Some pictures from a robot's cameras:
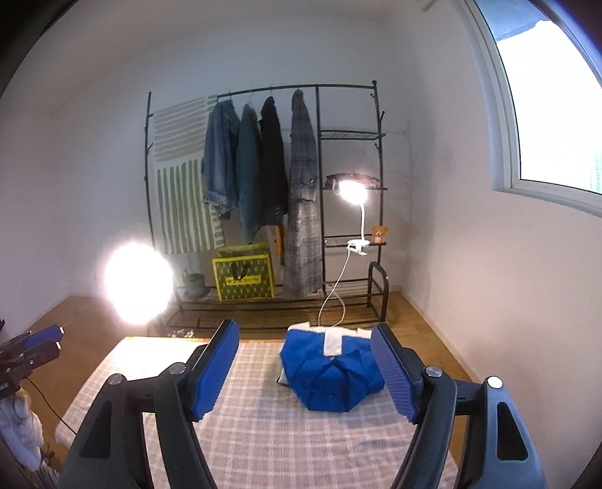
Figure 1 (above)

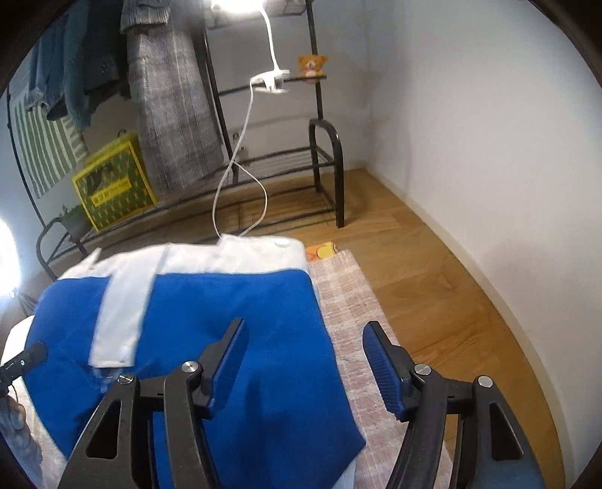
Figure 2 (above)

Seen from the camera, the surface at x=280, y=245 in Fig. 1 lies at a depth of 49.2 in.
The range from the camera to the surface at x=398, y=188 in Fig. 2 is 39.5 in.
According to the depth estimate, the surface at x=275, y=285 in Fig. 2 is 6.7 in from the camera.
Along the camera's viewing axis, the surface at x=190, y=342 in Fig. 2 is 5.5 in out.
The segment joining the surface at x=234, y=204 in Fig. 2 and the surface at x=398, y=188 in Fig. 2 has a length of 31.0 in.
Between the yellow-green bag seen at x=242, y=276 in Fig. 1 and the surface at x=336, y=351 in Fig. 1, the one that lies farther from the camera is the yellow-green bag seen at x=242, y=276 in Fig. 1.
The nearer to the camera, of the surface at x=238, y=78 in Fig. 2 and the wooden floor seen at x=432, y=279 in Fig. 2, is the wooden floor seen at x=432, y=279 in Fig. 2.
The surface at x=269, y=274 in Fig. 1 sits 50.6 in from the camera.
